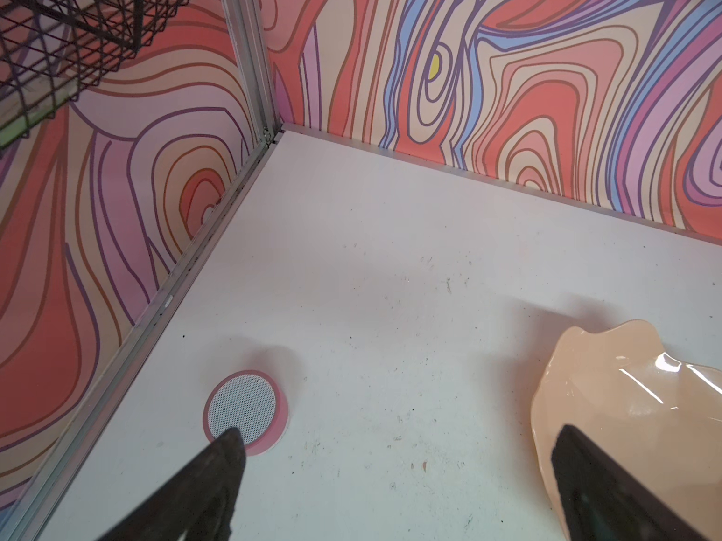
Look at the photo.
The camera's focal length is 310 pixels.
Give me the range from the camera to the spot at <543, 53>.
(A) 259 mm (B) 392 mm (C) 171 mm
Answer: (B) 392 mm
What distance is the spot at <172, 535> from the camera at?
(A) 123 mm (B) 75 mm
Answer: (B) 75 mm
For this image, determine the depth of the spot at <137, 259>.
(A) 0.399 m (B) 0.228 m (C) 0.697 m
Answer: (A) 0.399 m
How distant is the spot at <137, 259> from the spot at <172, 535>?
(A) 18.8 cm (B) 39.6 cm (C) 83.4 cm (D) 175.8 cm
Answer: (B) 39.6 cm
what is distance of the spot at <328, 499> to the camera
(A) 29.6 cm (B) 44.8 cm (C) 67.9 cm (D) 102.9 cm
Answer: (A) 29.6 cm
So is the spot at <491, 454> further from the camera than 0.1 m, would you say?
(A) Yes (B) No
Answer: (A) Yes
